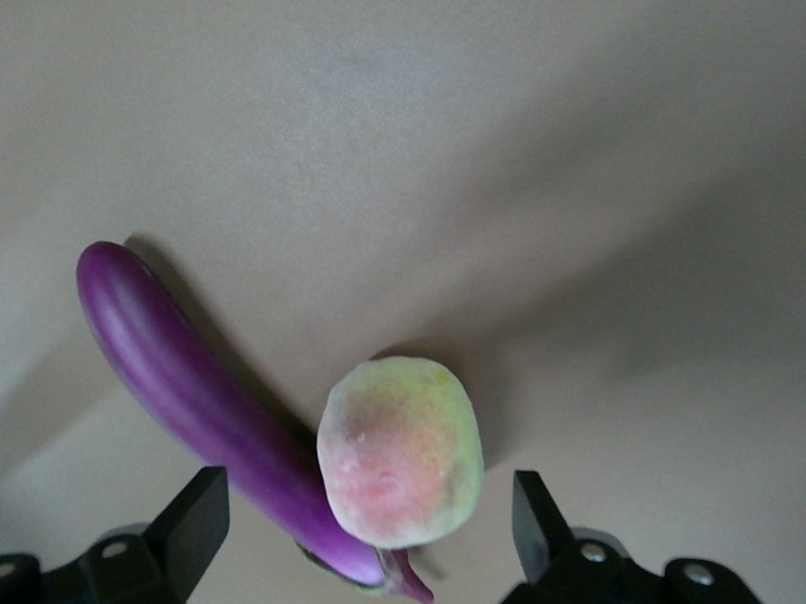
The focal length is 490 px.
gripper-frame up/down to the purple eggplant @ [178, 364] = Up 28 mm
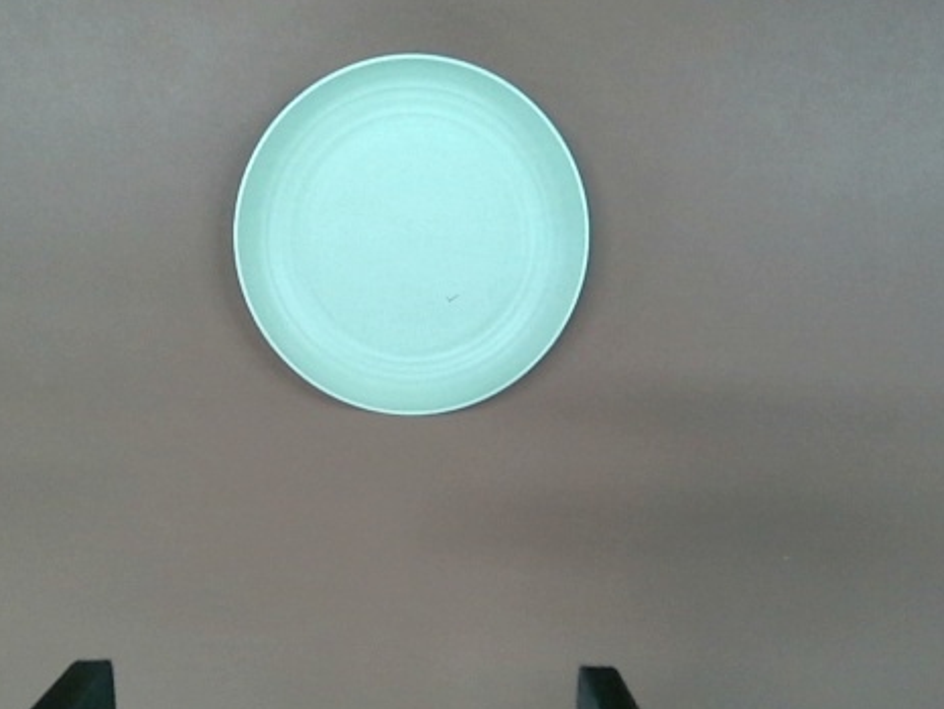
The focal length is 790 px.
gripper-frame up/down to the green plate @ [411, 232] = Up 126 mm
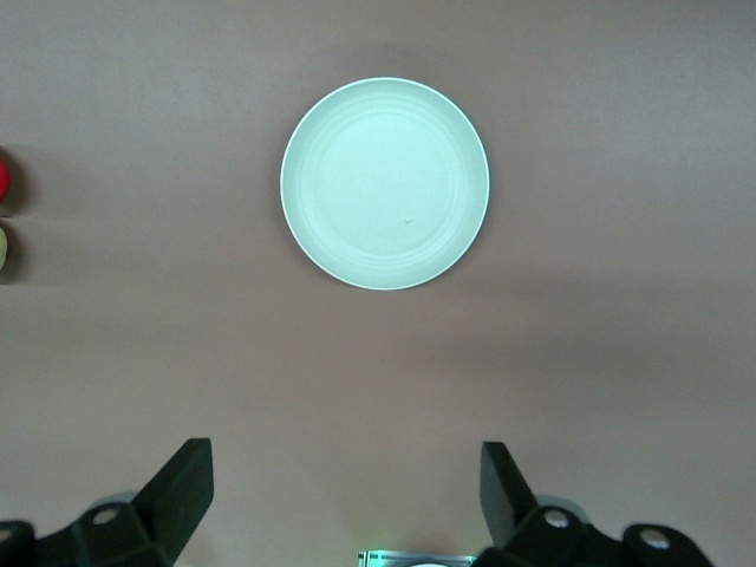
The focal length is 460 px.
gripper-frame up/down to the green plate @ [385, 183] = Up 132 mm
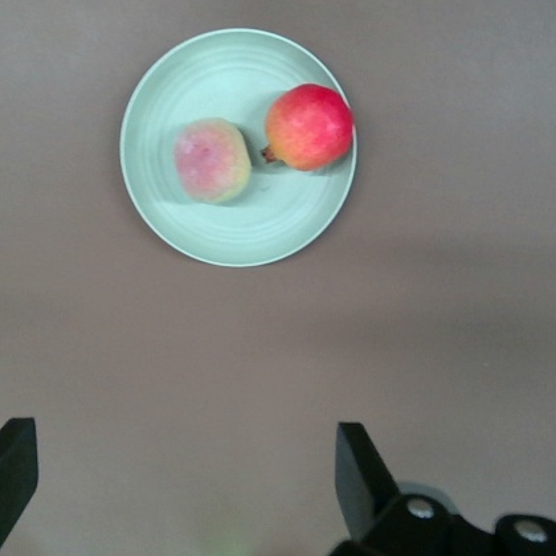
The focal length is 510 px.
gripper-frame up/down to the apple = Up 130 mm
